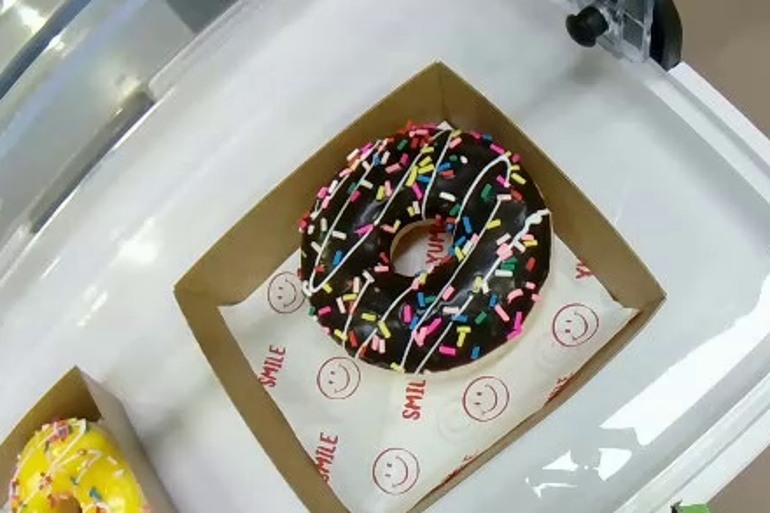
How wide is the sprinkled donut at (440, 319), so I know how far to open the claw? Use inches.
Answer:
3.6 in
